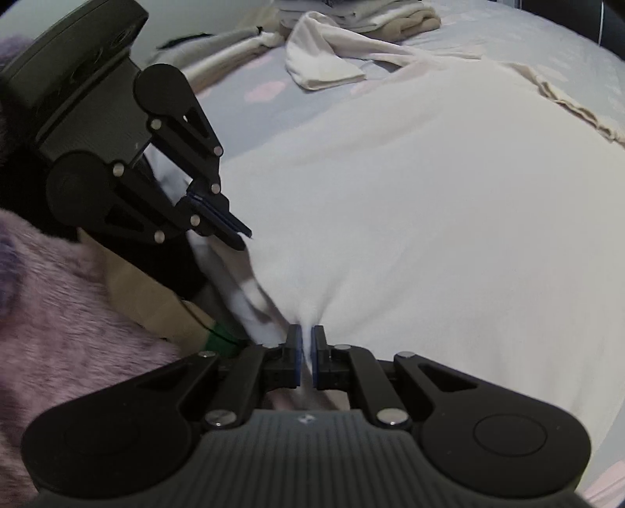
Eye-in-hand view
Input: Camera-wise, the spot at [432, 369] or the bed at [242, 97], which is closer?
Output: The spot at [432, 369]
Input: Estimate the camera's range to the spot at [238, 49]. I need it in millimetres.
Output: 502 mm
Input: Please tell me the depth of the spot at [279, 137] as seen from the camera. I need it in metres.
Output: 0.345 m
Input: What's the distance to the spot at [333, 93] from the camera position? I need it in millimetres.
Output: 376 mm
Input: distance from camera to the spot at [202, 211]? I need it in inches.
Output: 8.1 in
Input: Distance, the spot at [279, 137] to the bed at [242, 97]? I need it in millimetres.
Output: 183 mm
